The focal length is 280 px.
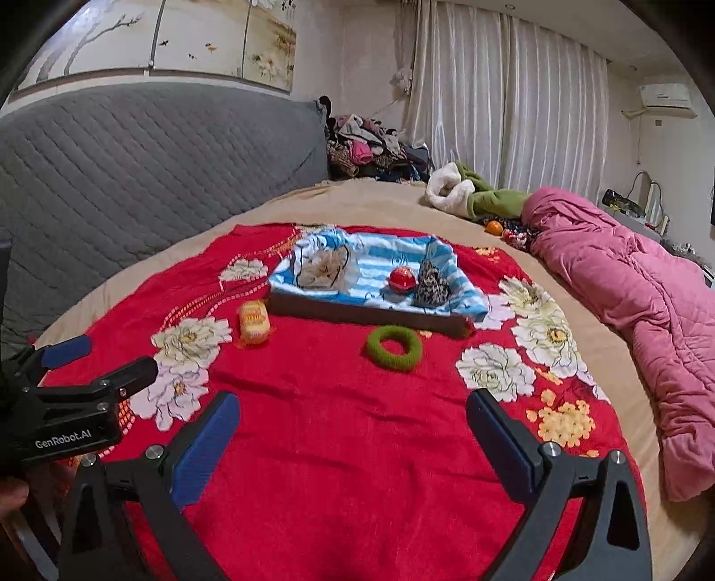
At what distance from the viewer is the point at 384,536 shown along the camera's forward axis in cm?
15.7

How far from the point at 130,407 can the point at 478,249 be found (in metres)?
0.806

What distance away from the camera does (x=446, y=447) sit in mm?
230

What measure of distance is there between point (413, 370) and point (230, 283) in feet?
1.155

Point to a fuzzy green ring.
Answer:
(394, 347)

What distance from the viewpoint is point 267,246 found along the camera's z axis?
0.619 m

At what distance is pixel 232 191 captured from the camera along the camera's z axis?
3.054 ft

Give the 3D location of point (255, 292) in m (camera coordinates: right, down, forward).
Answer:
(-0.175, -0.035, 0.460)

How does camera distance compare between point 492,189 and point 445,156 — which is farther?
point 445,156

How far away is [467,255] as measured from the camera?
1.883 feet

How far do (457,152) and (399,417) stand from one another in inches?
105.68

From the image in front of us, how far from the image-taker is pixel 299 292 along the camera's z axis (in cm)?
40.1

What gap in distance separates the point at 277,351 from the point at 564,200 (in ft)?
3.185

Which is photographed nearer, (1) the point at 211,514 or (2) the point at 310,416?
(1) the point at 211,514

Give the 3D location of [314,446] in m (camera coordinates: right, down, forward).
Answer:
(-0.036, 0.121, 0.226)

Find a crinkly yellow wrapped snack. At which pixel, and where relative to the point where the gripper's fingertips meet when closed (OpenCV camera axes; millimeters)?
(254,322), offset (-137, -23, 224)

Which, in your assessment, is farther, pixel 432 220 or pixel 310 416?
pixel 432 220

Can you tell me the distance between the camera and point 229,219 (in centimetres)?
93.9

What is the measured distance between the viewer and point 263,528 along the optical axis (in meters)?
0.155
